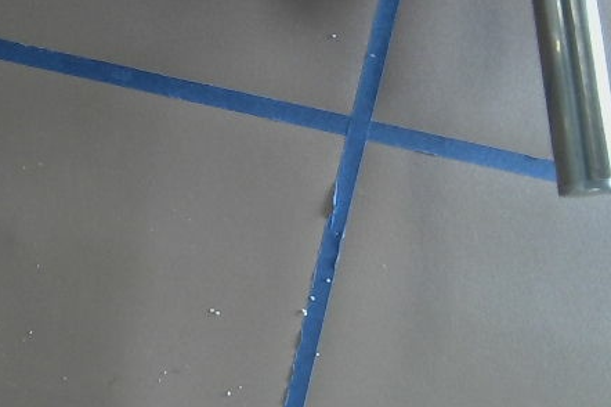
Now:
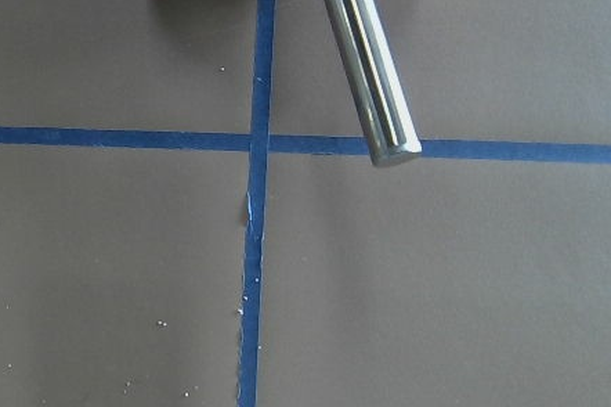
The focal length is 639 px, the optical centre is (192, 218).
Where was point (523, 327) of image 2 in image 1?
[595, 373]
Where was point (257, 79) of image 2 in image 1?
[370, 56]
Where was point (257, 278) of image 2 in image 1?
[329, 279]
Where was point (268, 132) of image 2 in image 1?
[371, 117]
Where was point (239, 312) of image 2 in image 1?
[303, 312]
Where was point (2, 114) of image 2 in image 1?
[65, 38]
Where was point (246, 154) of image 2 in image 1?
[342, 138]
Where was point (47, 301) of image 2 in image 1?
[86, 266]
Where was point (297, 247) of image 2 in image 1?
[379, 251]
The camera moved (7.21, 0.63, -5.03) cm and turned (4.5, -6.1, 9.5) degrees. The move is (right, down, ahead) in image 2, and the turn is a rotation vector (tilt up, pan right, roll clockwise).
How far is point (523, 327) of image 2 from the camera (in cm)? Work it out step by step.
Match in image 1: (595, 373)
Lens distortion: small
Without the rotation = (595, 373) rotated by (-4.5, 6.1, -9.5) degrees = (734, 360)
Parallax in x = 734 - 523 = 211 px
Pixels from centre = 734 - 192 = 542 px
Depth = (focal length * move right - pixels from centre * move ahead) / parallax = (639 * 7.21 - 542 * (-5.03)) / 211 = (4607.19 - (-2726.26)) / 211 = 7333.45 / 211 = 34.8 cm
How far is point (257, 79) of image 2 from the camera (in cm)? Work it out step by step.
Match in image 1: (370, 56)
Lens distortion: small
Without the rotation = (370, 56) rotated by (-4.5, 6.1, -9.5) degrees = (415, 71)
Parallax in x = 415 - 257 = 158 px
Pixels from centre = 415 - 192 = 223 px
Depth = (focal length * move right - pixels from centre * move ahead) / parallax = (639 * 7.21 - 223 * (-5.03)) / 158 = (4607.19 - (-1121.69)) / 158 = 5728.88 / 158 = 36.3 cm
